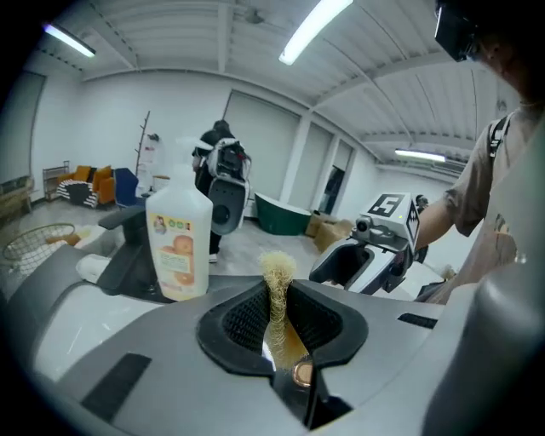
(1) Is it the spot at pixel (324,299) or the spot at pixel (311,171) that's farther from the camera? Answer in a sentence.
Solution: Between the spot at pixel (324,299) and the spot at pixel (311,171), the one lying at greater depth is the spot at pixel (311,171).
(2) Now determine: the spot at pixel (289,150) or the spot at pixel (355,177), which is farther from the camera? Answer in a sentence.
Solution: Comparing the spot at pixel (289,150) with the spot at pixel (355,177), the object at greater depth is the spot at pixel (355,177).
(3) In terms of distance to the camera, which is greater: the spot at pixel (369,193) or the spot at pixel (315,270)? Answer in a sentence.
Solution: Comparing the spot at pixel (315,270) and the spot at pixel (369,193), the more distant object is the spot at pixel (369,193).
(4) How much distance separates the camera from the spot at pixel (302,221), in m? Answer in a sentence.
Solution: The depth at the spot at pixel (302,221) is 2.73m.
